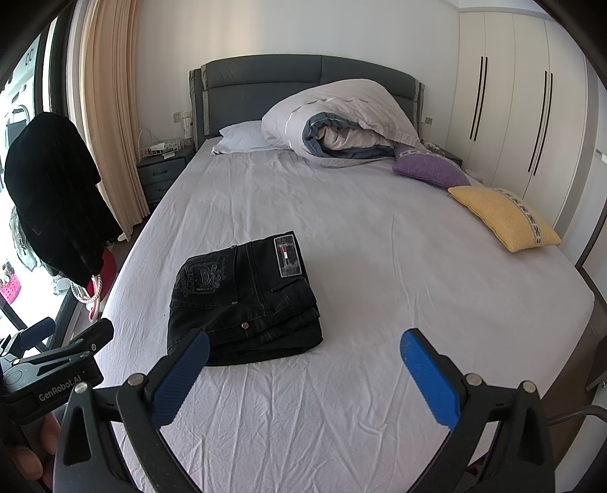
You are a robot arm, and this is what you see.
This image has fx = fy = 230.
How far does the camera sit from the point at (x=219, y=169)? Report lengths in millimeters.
About 921 millimeters from the camera.

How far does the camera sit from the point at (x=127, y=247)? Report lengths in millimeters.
About 1224 millimeters from the camera.

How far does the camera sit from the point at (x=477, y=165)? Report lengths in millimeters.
About 1557 millimeters from the camera.

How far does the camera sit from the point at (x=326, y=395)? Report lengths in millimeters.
About 287 millimeters from the camera.

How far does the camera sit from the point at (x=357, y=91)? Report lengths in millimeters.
About 928 millimeters from the camera.

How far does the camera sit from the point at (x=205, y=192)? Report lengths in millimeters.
About 751 millimeters from the camera.

